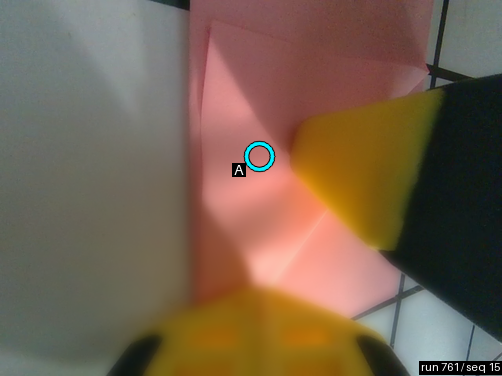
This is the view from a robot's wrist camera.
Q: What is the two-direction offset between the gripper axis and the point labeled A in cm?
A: 0 right, 4 up
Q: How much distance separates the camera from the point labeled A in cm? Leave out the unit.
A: 9
